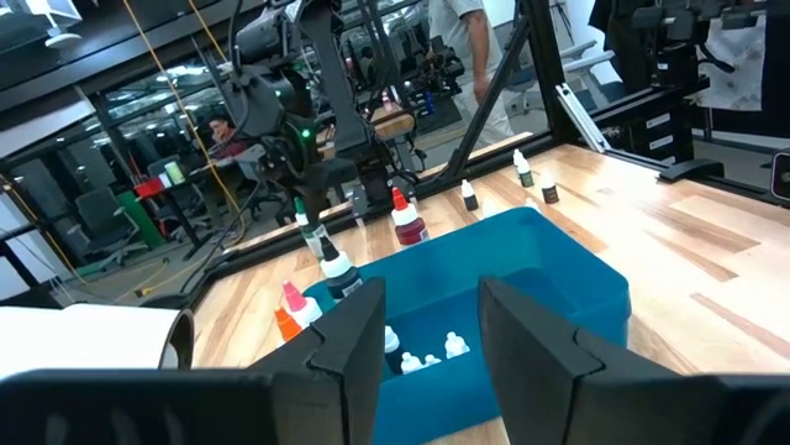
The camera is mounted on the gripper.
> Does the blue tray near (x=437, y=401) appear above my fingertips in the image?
No.
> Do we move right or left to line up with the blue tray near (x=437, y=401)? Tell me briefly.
From what I can see, right.
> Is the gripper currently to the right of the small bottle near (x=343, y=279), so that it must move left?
Yes.
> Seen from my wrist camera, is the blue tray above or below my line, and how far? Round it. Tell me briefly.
Target offset 14 centimetres down.
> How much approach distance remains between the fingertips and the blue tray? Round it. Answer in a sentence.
The blue tray is 11 centimetres ahead.
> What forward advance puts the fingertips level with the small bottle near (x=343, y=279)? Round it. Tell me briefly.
Estimated 21 centimetres.
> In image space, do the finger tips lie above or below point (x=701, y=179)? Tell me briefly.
In the photo, the finger tips are below point (x=701, y=179).
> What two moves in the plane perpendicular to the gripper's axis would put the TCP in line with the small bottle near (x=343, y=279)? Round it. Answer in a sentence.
It's 6 centimetres left and 11 centimetres down.
